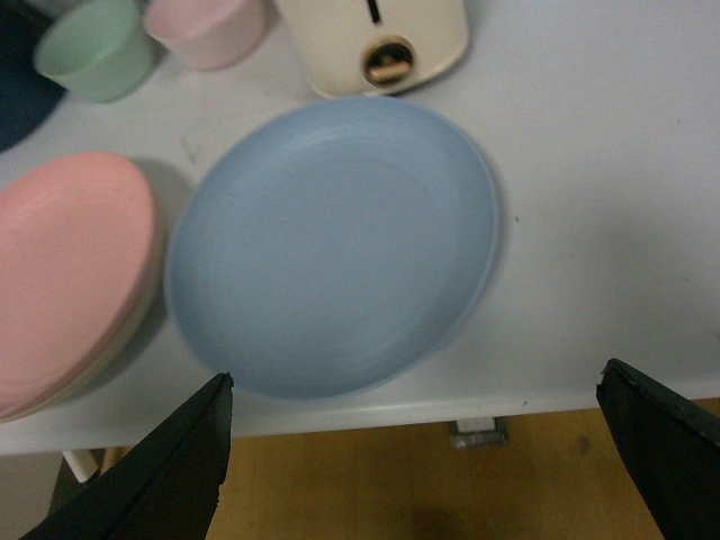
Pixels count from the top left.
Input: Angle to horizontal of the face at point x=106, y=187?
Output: Approx. 32°
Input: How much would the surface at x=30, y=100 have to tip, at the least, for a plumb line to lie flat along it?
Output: Approx. 6°
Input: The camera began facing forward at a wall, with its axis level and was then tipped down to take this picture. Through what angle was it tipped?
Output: Approx. 59°
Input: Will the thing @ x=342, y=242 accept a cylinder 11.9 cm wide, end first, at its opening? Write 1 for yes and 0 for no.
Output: 1
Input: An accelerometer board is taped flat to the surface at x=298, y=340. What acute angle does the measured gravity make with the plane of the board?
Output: Approx. 83°
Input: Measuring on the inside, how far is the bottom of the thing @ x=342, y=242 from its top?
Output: Approx. 2.1 cm
